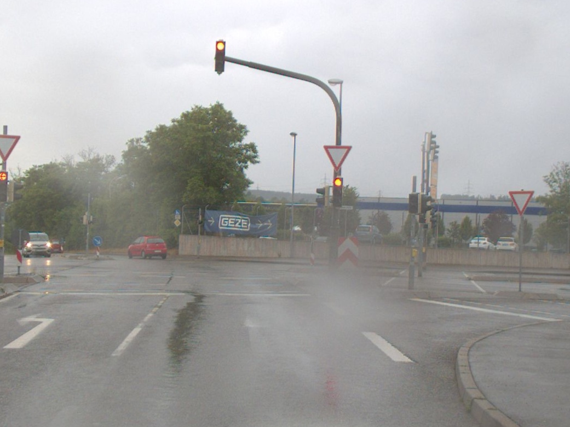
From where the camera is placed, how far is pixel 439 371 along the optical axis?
10.2 metres

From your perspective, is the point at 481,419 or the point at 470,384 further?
the point at 470,384

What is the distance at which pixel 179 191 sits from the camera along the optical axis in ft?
233

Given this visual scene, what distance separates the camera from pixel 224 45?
24.8 m

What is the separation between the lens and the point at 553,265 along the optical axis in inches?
2044

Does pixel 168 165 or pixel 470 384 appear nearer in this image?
pixel 470 384

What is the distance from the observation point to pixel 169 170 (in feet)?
232

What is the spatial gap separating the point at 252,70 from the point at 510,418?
19276 millimetres

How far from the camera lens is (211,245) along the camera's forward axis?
63859 millimetres

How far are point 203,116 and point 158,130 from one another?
12.1 m

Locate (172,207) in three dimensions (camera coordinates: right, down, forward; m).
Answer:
(-9.00, -0.48, 70.02)

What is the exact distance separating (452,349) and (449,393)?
3816 mm

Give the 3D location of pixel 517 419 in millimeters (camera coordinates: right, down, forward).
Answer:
(1798, 1517, 6909)

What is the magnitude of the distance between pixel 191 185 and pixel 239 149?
5396mm

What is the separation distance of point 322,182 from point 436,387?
13320mm

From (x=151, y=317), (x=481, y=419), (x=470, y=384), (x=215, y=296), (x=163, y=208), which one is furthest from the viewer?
(x=163, y=208)

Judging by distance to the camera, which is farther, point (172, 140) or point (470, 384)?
point (172, 140)

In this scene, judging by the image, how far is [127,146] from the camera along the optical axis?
255ft

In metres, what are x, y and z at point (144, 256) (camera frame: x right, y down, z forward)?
(-9.52, 2.80, 59.26)

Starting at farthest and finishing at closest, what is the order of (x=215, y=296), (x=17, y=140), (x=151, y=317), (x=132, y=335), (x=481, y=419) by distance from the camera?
(x=17, y=140) → (x=215, y=296) → (x=151, y=317) → (x=132, y=335) → (x=481, y=419)

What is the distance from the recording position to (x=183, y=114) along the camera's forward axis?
6814 cm

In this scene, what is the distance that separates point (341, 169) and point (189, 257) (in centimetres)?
4172

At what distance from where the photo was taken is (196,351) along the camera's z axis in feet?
35.9
